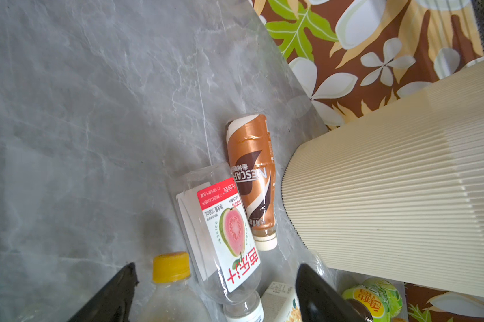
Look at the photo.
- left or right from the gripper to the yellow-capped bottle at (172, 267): left
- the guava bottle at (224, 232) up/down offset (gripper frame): 2 inches down
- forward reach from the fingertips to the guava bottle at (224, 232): 3 inches
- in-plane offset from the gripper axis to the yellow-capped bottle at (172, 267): 1 inch to the left, 2 inches down
